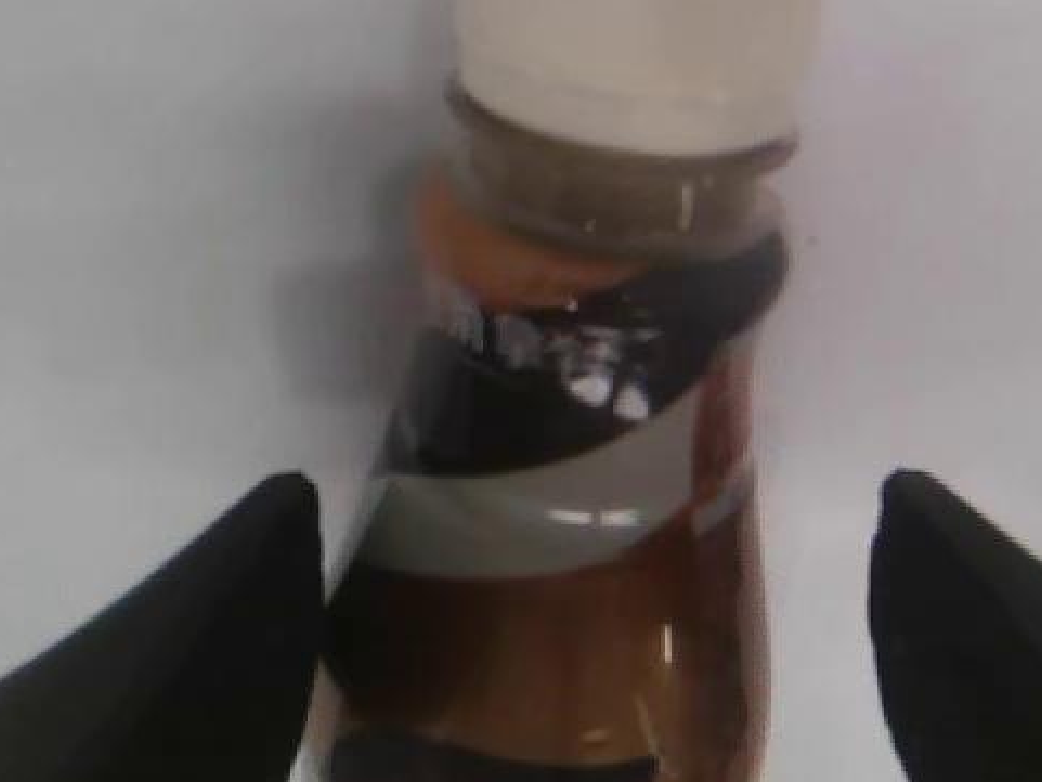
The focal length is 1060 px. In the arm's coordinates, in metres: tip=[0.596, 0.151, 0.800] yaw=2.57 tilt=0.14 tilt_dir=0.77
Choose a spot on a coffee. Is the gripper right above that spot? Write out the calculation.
Coffee: pixel (579, 434)
Spot straight below the gripper: (601, 550)
Gap right in the image ≈ -0.002 m
Gap up in the image ≈ 0.025 m
Image right, in the arm's axes = (cos(yaw), sin(yaw)) = (cos(2.57), sin(2.57)) = (-0.841, 0.541)
Image up, in the arm's axes = (-sin(yaw), cos(yaw)) = (-0.541, -0.841)
Move = gap right × image right + gap up × image up = -0.002 × (-0.841, 0.541) + 0.025 × (-0.541, -0.841) = (-0.012, -0.022) m
Goal = tip + move = (0.596, 0.151) + (-0.012, -0.022) = (0.584, 0.129) m
Distance to move = √((-0.012)² + (-0.022)²) = 0.025 m
Lined up (within 0.02 m)? 0.025 ≥ 0.02, so no
